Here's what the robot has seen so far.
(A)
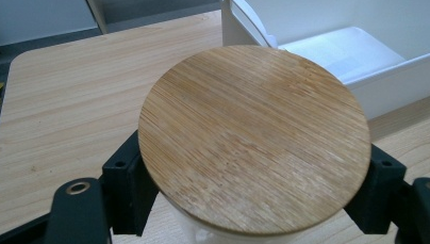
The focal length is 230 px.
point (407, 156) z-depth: 0.23 m
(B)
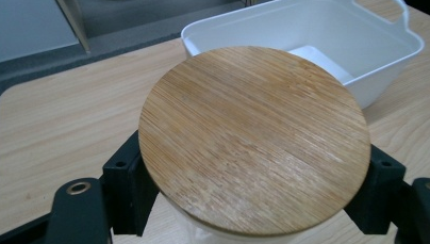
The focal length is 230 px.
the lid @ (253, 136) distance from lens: 0.07 m
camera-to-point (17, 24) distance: 1.17 m
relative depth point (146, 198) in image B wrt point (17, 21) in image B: -1.09 m
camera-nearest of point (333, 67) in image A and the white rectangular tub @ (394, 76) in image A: The white rectangular tub @ (394, 76) in image A
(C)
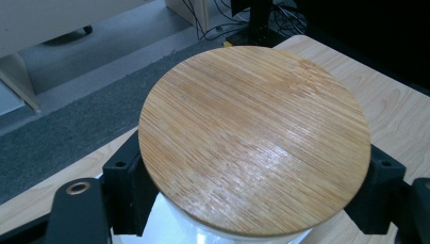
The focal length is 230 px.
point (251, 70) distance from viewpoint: 0.08 m
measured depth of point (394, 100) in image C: 0.40 m
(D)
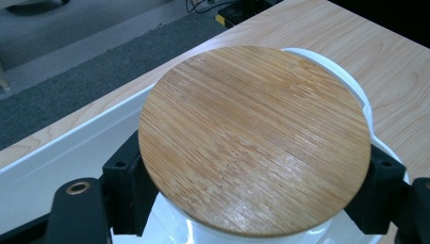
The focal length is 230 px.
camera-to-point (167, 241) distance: 0.21 m
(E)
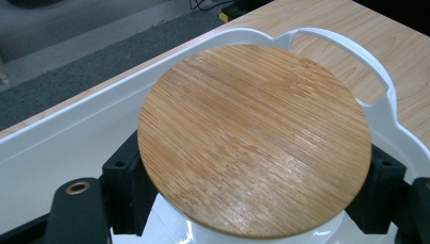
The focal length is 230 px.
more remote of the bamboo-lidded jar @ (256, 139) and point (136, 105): Point (136, 105)
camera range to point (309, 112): 0.07 m
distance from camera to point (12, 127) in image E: 0.26 m
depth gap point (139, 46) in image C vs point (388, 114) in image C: 1.20 m
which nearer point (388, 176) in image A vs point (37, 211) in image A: Point (388, 176) in image A
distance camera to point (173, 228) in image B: 0.24 m
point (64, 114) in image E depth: 0.15 m
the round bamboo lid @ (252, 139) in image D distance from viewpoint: 0.07 m
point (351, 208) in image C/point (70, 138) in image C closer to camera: Point (351, 208) in image C
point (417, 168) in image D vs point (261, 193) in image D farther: Point (417, 168) in image D
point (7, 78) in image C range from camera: 1.11 m
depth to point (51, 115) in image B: 0.33 m
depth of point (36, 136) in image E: 0.15 m
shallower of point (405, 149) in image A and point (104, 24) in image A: Point (405, 149) in image A
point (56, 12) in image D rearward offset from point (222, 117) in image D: 1.42 m
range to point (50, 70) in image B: 1.28 m
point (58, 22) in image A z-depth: 1.26 m
